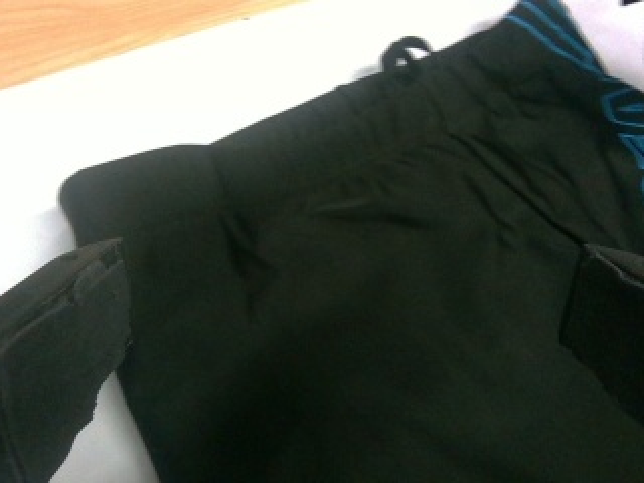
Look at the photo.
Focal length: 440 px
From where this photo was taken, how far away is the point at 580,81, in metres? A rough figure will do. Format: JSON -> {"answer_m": 0.29}
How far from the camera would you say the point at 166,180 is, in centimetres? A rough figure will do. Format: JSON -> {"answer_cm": 16}
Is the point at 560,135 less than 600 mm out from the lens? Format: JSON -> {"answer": true}
